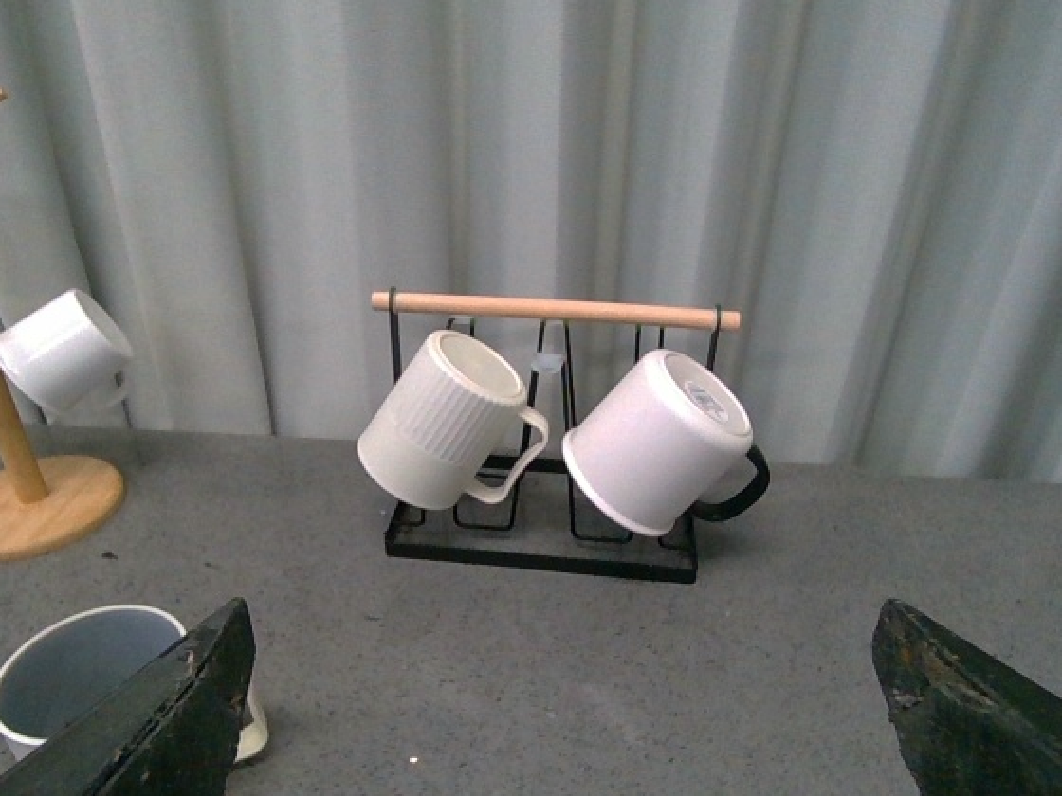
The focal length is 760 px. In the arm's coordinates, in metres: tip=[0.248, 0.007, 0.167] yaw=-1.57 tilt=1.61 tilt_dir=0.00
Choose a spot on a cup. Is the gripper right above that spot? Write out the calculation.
Cup: pixel (457, 397)
Where the gripper would land: below the picture
Gap right in the picture ≈ -0.030 m
Gap up in the picture ≈ 0.351 m
Picture right, in the arm's axes = (cos(yaw), sin(yaw)) = (cos(-1.57), sin(-1.57)) = (0.001, -1.000)
Picture up, in the arm's axes = (-sin(yaw), cos(yaw)) = (1.000, 0.001)
Move = gap right * picture right + gap up * picture up = -0.030 * (0.001, -1.000) + 0.351 * (1.000, 0.001) = (0.351, 0.030) m
Goal = tip + move = (0.248, 0.007) + (0.351, 0.030) = (0.599, 0.037) m
Distance to move = sqrt(0.351^2 + 0.030^2) = 0.352 m
Lined up (within 0.02 m)? 0.352 >= 0.02, so no
